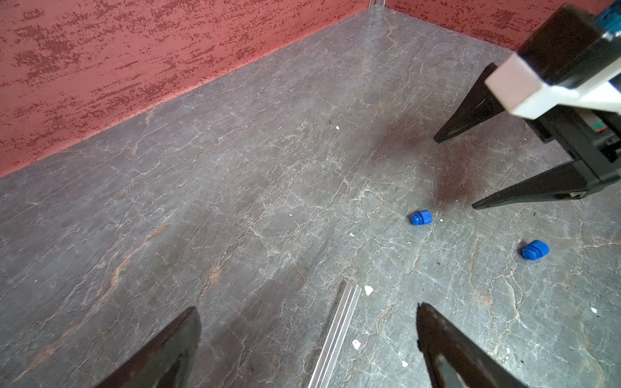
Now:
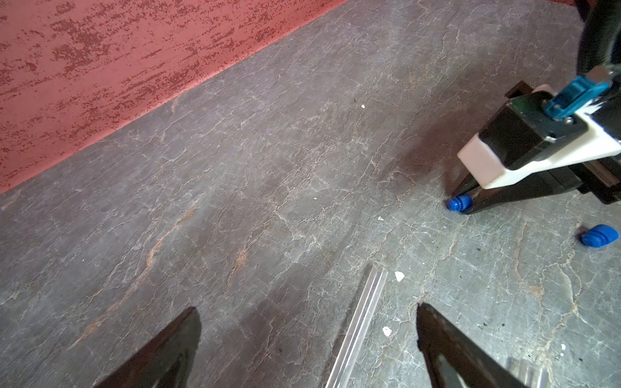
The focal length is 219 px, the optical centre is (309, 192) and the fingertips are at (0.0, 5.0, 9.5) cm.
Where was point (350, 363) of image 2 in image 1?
[326, 377]
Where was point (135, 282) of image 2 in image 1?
[96, 303]
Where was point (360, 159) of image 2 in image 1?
[334, 177]
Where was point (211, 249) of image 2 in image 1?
[182, 266]
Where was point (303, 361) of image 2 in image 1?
[275, 378]
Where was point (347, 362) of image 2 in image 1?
[323, 377]
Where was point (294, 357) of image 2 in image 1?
[265, 376]
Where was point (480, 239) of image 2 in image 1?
[440, 253]
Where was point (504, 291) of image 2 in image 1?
[459, 302]
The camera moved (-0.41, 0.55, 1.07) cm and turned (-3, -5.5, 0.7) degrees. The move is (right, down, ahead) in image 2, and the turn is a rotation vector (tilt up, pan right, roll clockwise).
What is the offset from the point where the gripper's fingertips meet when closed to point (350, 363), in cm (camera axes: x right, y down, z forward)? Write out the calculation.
Match in image 1: (326, 377)
Lens distortion: small
With the camera's turn undone = (326, 377) rotated by (3, 5.5, -0.7) degrees = (348, 360)
Parallax in y = 360 - 363 = -3 px, too small to triangulate
Estimated depth ≈ 18.8 cm
Right of the camera ≈ 3.6 cm
Down from the camera ≈ 13.7 cm
From the fingertips = (right, down, depth) - fingertips = (3.6, 13.7, 18.8) - (0.0, 5.0, 9.5) = (3.6, 8.7, 9.3) cm
If I closed now, would that point be between the fingertips? no
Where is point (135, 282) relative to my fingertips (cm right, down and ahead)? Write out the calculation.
Match in image 1: (96, 303)
Lens distortion: small
With the camera's turn undone = (96, 303) rotated by (3, 5.5, -0.7) degrees = (139, 283)
Parallax in x = 139 - 135 = 4 px, too small to triangulate
Estimated depth ≈ 24.8 cm
Right of the camera ≈ -19.8 cm
Down from the camera ≈ 9.5 cm
From the fingertips = (right, down, depth) - fingertips = (-19.8, 9.5, 24.8) - (0.0, 5.0, 9.5) = (-19.8, 4.5, 15.3) cm
If I closed now, would that point be between the fingertips? no
